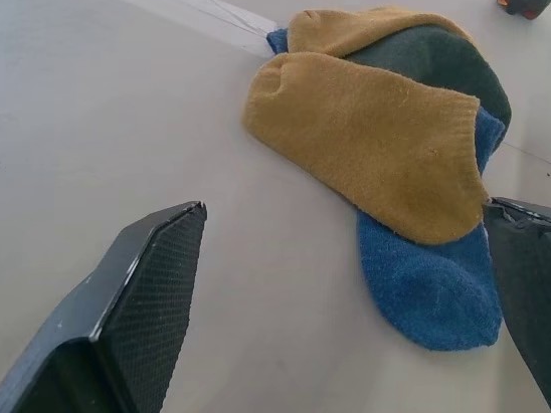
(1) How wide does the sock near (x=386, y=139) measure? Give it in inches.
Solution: 3.0
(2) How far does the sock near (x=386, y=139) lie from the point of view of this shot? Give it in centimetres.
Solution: 22.7
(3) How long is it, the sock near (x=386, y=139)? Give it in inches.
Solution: 5.8
